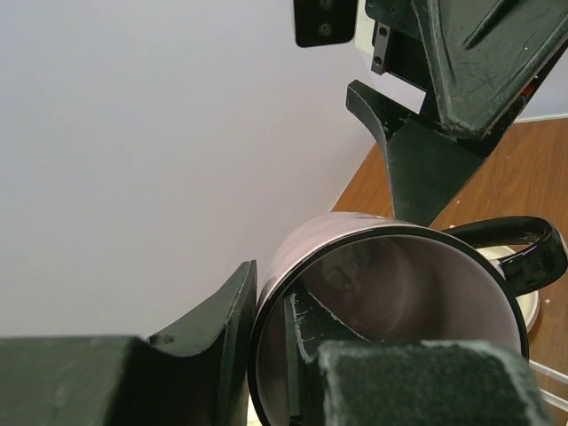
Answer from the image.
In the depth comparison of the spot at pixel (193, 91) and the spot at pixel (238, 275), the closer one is the spot at pixel (238, 275).
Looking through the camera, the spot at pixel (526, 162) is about 22.8 inches away.
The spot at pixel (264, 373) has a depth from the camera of 4.4 inches.
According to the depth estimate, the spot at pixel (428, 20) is 5.1 inches from the camera.
